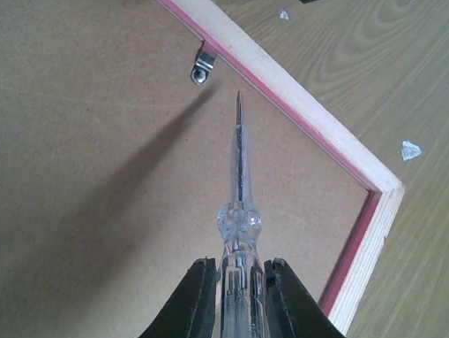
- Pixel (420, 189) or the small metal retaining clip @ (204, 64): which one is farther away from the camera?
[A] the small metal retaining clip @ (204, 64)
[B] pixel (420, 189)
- B
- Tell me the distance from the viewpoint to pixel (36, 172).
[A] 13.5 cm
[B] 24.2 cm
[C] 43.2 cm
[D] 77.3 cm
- A
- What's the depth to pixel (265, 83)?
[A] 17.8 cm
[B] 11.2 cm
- A
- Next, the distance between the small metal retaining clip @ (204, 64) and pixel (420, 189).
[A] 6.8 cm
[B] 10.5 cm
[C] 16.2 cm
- C
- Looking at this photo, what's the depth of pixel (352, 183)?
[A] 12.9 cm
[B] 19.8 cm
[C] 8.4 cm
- B
